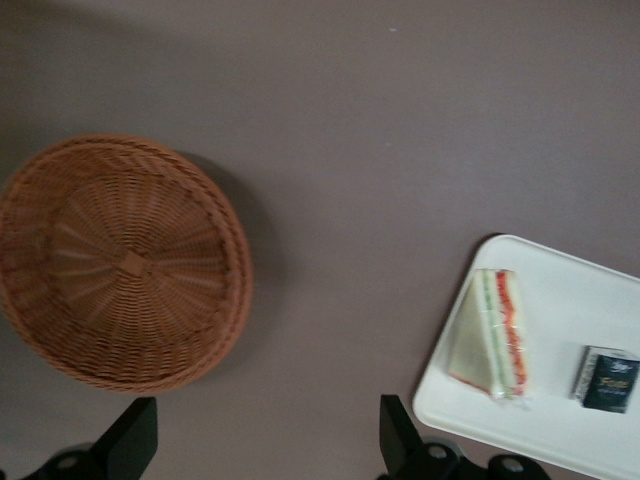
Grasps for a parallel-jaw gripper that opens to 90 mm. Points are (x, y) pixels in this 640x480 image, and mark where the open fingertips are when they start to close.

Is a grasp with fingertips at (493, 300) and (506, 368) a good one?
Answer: No

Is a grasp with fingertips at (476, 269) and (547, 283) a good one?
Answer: No

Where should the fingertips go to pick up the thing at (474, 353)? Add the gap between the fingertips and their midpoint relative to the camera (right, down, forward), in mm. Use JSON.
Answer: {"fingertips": [[464, 318], [534, 329]], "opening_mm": 86, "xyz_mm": [212, 95, 464]}

